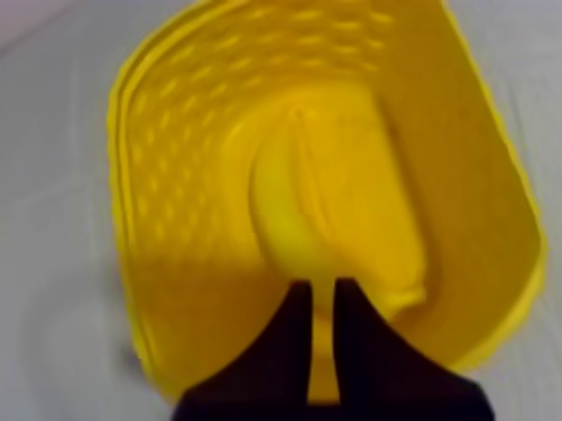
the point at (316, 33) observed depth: 0.265 meters.
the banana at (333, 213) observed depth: 0.299 meters.
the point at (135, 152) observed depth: 0.251 meters.
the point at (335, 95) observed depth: 0.311 meters.
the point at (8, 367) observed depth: 0.355 meters.
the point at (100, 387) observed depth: 0.325 meters.
